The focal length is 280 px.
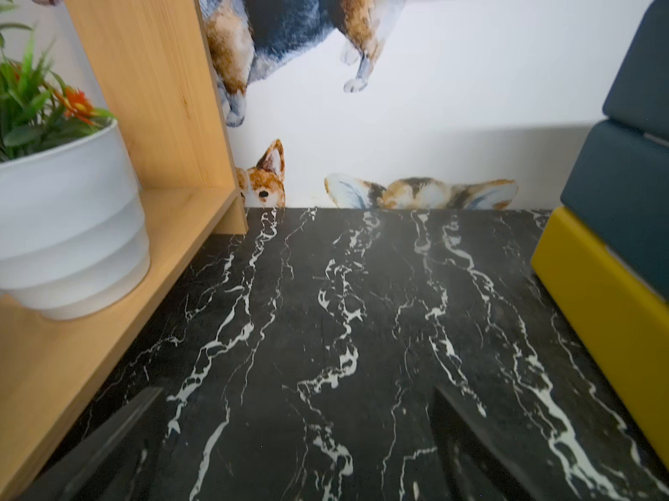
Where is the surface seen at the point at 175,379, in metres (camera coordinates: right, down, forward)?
(-0.143, 0.108, 0.238)

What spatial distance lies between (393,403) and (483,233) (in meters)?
0.266

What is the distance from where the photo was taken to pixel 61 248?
15.8 cm

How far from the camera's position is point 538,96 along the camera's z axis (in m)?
0.393

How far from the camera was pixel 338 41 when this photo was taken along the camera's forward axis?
0.363 metres

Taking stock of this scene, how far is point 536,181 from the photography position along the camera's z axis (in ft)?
1.482

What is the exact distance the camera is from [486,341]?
27.4 cm

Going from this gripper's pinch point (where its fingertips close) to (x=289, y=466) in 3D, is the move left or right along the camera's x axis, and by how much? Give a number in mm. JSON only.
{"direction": "left", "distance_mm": 20}

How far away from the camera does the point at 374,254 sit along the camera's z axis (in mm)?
373

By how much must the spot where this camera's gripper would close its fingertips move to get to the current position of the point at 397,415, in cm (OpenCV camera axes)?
(5.7, 6.8, 12.7)

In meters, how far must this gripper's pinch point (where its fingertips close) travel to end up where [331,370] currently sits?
0.161

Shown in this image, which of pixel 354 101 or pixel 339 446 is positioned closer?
pixel 339 446

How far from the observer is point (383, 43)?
36.4cm

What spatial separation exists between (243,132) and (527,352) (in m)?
0.442

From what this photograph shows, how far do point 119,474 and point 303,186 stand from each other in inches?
17.76

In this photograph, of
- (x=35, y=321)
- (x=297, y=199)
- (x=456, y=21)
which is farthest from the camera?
(x=297, y=199)

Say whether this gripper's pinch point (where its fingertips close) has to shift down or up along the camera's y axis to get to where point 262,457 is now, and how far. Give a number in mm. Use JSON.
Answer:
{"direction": "down", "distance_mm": 89}

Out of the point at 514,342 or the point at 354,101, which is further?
the point at 354,101

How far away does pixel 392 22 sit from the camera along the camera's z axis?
0.351m

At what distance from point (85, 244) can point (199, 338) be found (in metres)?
0.138

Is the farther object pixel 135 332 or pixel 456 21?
pixel 456 21

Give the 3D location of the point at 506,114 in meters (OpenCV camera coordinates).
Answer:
(0.228, -0.172, 0.406)

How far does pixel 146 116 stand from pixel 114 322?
0.248 meters

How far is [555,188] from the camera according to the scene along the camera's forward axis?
1.486ft

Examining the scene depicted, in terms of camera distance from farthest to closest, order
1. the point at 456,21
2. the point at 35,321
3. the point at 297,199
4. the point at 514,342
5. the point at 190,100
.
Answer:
the point at 297,199
the point at 456,21
the point at 190,100
the point at 514,342
the point at 35,321

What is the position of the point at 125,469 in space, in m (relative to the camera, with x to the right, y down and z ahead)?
(-0.049, 0.048, 0.061)

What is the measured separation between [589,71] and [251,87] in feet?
1.405
